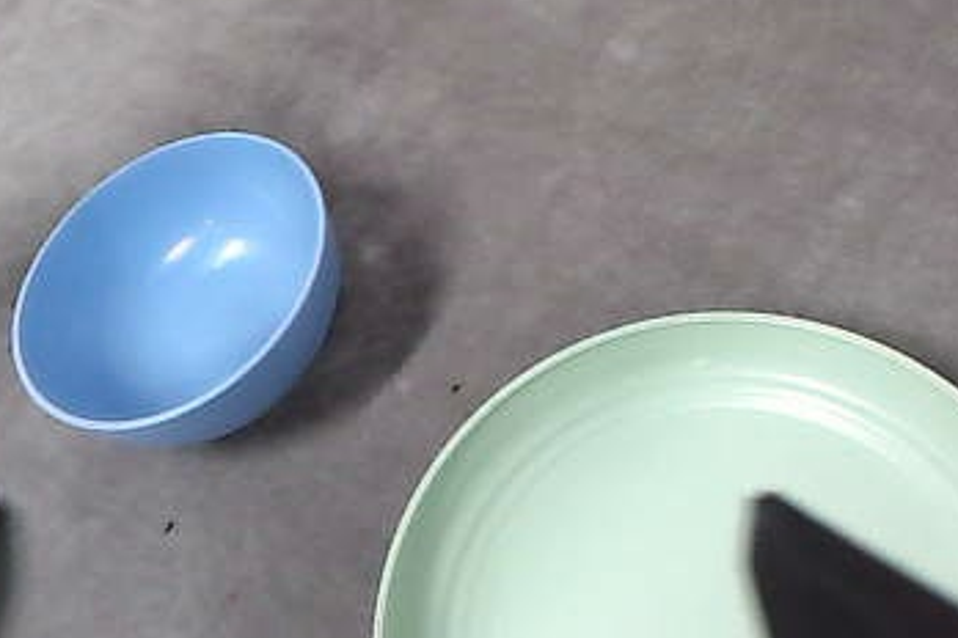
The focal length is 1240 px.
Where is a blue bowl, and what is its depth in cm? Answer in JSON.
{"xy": [174, 284], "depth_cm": 52.8}
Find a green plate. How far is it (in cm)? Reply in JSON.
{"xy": [719, 611], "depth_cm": 37.5}
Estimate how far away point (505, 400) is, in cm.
41.5
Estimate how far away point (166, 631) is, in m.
0.447
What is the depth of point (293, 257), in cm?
50.3
